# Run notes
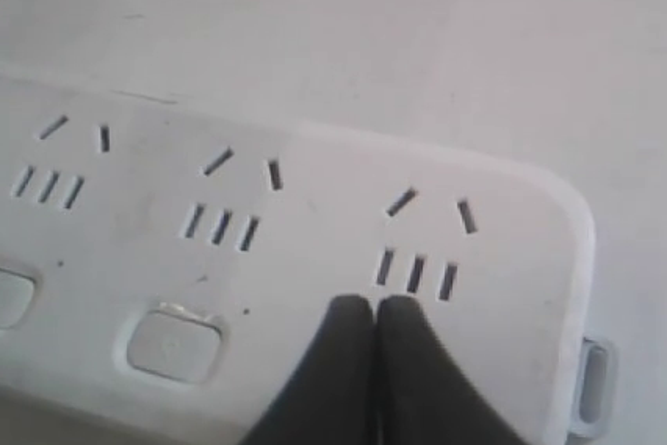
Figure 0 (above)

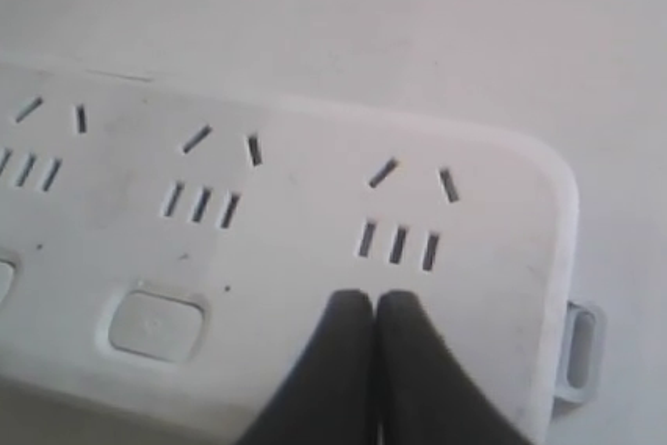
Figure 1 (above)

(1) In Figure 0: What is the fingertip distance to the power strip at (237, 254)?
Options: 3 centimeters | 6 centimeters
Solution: 3 centimeters
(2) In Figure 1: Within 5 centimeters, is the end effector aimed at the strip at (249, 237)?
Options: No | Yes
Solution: Yes
